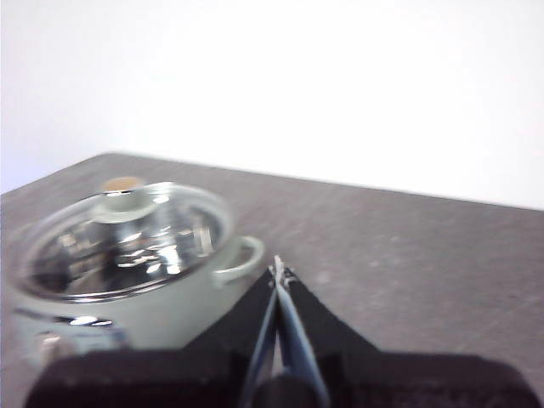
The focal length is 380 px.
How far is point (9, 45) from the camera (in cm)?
105.4
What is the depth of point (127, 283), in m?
0.491
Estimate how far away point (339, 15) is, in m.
0.708
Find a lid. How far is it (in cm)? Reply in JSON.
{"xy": [133, 237], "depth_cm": 50.1}
